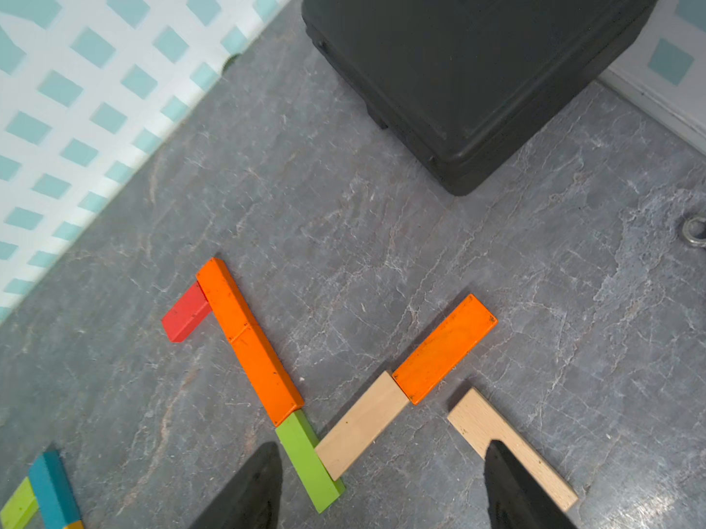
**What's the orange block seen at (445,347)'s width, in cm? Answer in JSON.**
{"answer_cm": 3.0}

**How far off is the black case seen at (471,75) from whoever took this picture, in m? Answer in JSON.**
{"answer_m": 0.236}

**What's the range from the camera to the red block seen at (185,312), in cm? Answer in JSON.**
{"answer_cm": 35.4}

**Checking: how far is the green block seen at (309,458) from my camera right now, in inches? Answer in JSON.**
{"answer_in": 11.0}

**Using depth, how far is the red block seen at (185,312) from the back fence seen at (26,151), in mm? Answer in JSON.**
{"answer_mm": 297}

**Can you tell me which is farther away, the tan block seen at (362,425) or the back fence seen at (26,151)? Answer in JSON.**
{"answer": "back fence"}

